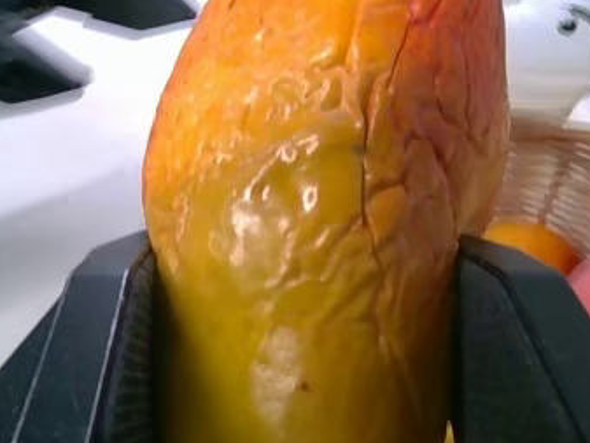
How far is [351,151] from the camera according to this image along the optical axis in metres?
0.075

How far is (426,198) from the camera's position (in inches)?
3.14

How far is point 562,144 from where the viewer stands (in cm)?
29.4

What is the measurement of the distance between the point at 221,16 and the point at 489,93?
36mm

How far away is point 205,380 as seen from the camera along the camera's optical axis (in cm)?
7.7

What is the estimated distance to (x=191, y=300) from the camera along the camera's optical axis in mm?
78

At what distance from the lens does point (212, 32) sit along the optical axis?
0.291 feet

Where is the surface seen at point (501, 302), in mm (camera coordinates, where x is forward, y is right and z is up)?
(74, 21, -8)

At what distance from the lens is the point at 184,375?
0.079 metres

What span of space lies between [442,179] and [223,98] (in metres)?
0.027

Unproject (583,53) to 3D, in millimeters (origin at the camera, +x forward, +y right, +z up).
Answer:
(448, 179, 105)

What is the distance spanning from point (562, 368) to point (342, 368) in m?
0.021

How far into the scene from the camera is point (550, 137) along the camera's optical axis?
29.4cm

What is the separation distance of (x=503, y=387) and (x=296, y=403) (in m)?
0.021

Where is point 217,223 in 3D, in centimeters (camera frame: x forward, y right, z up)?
(7.7, -0.9, 0.0)

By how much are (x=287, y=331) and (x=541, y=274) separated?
0.094 feet

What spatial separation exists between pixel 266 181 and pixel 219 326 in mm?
17

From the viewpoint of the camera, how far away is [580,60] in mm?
448
